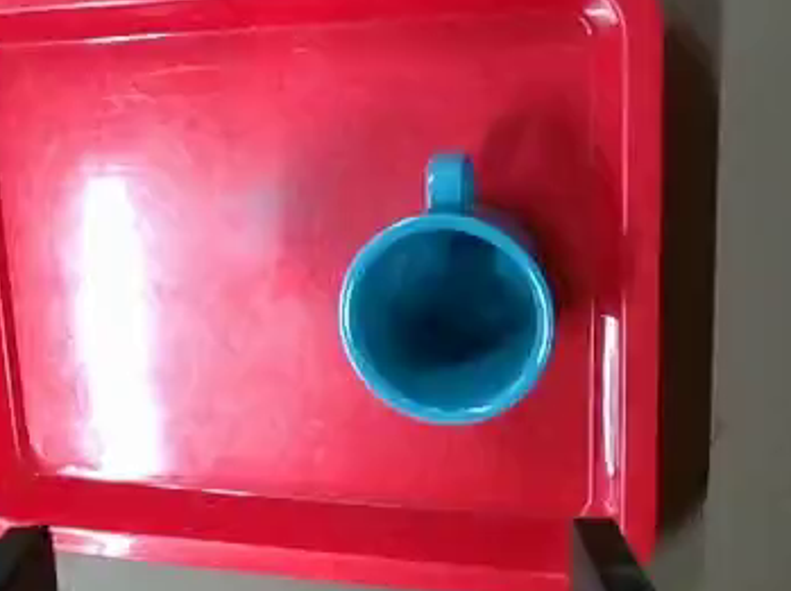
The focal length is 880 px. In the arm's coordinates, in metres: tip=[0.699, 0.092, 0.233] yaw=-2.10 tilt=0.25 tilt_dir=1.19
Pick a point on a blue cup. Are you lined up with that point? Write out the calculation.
Blue cup: at (443, 315)
Spot straight below the gripper: (480, 273)
Gap right in the picture ~ -0.016 m
Gap up in the picture ~ -0.019 m
Picture right, in the arm's axes = (cos(yaw), sin(yaw)) = (cos(-2.10), sin(-2.10)) = (-0.505, -0.863)
Picture up, in the arm's axes = (-sin(yaw), cos(yaw)) = (0.863, -0.505)
Move = gap right * picture right + gap up * picture up = -0.016 * (-0.505, -0.863) + (-0.019) * (0.863, -0.505) = (-0.008, 0.023) m
New position = tip + move = (0.699, 0.092) + (-0.008, 0.023) = (0.691, 0.115) m
Length of the move = sqrt((-0.008)**2 + 0.023**2) = 0.024 m
Lined up (within 0.02 m)? 0.024 >= 0.02, so no
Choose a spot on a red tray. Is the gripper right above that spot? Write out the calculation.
Red tray: at (164, 286)
Spot straight below the gripper: (480, 273)
Gap right in the picture ~ -0.148 m
Gap up in the picture ~ -0.014 m
Picture right, in the arm's axes = (cos(yaw), sin(yaw)) = (cos(-2.10), sin(-2.10)) = (-0.505, -0.863)
Picture up, in the arm's axes = (-sin(yaw), cos(yaw)) = (0.863, -0.505)
Move = gap right * picture right + gap up * picture up = -0.148 * (-0.505, -0.863) + (-0.014) * (0.863, -0.505) = (0.063, 0.135) m
New position = tip + move = (0.699, 0.092) + (0.063, 0.135) = (0.762, 0.227) m
Length of the move = sqrt(0.063**2 + 0.135**2) = 0.149 m
Lined up (within 0.02 m)? 0.149 >= 0.02, so no
